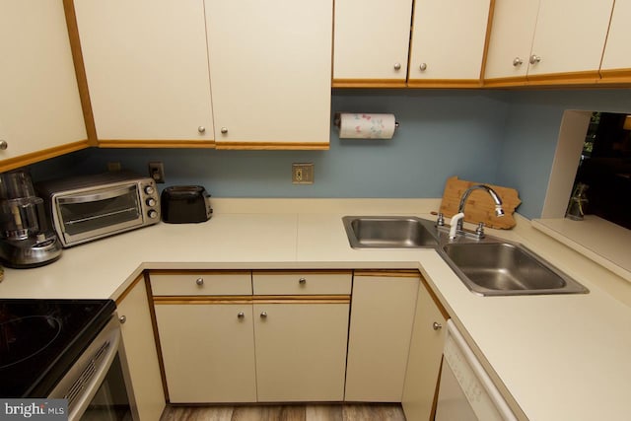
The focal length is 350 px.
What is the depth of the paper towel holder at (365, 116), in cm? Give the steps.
Edge pixels: (334, 120), (398, 122)
True size: about 32.4 cm
Size in the image = sqrt((398 - 334)^2 + (122 - 120)^2) = 64 px
Depth = focal length * true size / size in the image = 350 * 32.4 / 64 = 177.2 cm
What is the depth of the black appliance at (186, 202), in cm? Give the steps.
Edge pixels: (160, 209), (212, 209)
True size: about 26.4 cm
Size in the image = 212 - 160 = 52 px
Depth = focal length * true size / size in the image = 350 * 26.4 / 52 = 177.7 cm
